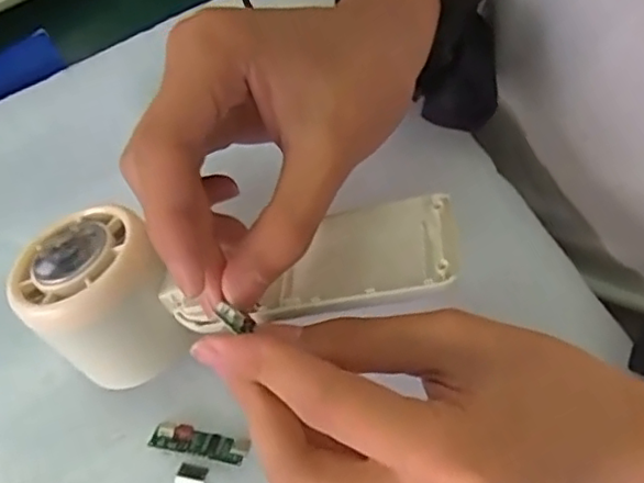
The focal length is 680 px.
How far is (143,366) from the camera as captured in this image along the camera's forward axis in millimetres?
265

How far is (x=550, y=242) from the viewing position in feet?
1.139

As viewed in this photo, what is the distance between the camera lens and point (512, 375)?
0.660ft

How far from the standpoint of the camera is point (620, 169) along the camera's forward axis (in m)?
0.283

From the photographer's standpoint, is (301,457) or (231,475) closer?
(301,457)

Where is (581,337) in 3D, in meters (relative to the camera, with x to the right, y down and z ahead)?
(0.136, 0.050, 0.353)

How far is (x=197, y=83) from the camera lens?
21.1 centimetres

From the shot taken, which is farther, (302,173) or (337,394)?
(302,173)

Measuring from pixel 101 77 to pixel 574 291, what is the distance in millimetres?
272

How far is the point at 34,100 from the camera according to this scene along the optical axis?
34.8 centimetres

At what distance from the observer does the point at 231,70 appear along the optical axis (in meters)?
0.215

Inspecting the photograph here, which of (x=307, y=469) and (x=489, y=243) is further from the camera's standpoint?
(x=489, y=243)

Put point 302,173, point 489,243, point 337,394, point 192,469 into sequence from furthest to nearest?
point 489,243
point 192,469
point 302,173
point 337,394

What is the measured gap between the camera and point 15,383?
0.298 m

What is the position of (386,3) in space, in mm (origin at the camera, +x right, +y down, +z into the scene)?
(26, -96, 273)

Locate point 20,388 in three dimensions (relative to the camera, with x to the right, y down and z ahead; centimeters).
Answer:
(-13.1, 6.4, 29.7)

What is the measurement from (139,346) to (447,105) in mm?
173

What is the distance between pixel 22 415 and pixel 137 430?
5.1cm

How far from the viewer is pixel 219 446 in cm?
28.1

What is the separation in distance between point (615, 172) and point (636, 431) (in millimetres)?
114

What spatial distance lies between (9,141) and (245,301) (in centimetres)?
19.1

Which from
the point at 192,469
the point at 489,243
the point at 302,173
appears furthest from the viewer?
the point at 489,243

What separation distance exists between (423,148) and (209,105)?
0.441 ft
